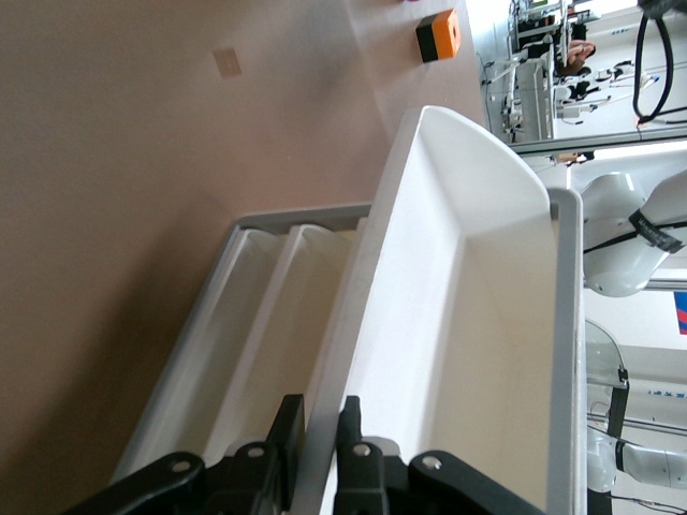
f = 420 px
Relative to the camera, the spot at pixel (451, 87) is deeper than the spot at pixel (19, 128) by 0.783 m.
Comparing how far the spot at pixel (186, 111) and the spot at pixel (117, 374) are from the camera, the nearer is the spot at pixel (117, 374).
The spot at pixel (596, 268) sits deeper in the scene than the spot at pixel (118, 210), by 0.439 m.
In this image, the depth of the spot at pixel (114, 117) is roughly 0.295 m.
